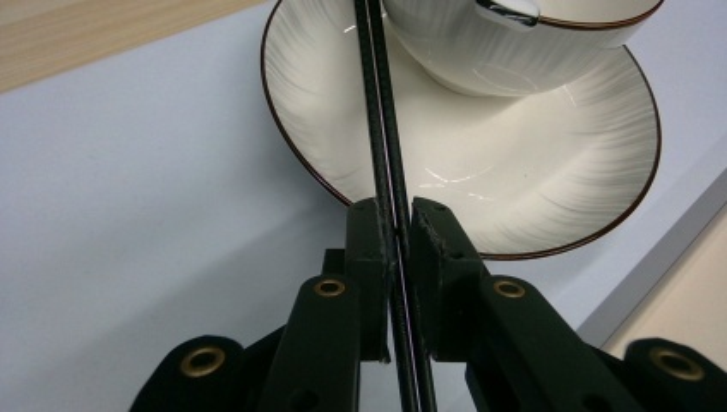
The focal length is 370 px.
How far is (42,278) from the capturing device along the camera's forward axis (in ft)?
0.452

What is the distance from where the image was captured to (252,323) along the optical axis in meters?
0.141

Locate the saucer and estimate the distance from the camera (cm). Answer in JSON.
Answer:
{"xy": [530, 172], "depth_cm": 17.8}

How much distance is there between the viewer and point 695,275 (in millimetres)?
171

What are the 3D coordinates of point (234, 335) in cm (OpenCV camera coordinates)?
(-4.8, 4.8, 13.9)

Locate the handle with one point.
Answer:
[510,11]

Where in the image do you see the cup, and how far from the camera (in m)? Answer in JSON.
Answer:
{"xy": [515, 43], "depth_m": 0.128}

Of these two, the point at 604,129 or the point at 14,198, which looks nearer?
the point at 14,198

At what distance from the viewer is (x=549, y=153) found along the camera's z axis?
0.183m

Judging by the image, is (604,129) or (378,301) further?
(604,129)

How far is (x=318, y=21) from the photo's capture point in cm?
18.6

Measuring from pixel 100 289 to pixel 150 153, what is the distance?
0.197 feet

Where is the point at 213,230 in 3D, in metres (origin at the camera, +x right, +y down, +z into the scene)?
(-0.062, 0.010, 0.154)

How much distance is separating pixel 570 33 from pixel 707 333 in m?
0.143

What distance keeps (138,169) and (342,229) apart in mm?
92

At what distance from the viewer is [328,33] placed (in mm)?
190

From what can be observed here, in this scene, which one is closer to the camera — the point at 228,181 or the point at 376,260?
the point at 376,260

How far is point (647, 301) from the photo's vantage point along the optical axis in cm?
16.3

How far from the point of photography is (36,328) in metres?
0.131

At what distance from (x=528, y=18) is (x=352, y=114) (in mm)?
97
